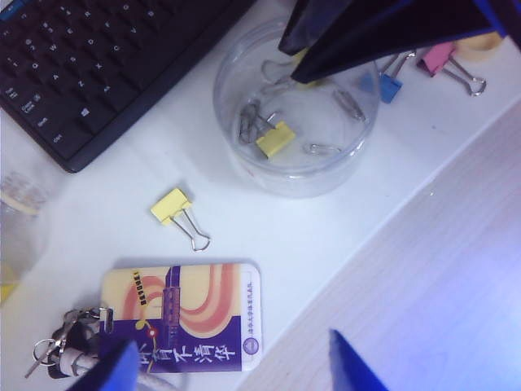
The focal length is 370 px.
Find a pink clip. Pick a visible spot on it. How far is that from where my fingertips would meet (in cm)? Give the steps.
Where the fingertips would meet: pixel (231, 345), depth ≈ 9.5 cm
Pink clip: pixel (436, 57), depth ≈ 26.8 cm
Forward = object depth − fingertip depth = 26.8 − 9.5 = 17.3 cm
Right of the fingertips ≈ 13.1 cm
Down from the fingertips ≈ -13.8 cm
Straight-line distance = √(forward² + right² + down²) = √(17.3² + 13.1² + (-13.8)²) = 25.7 cm
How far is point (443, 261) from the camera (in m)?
0.30
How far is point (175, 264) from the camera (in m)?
0.27
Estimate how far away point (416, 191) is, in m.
0.26
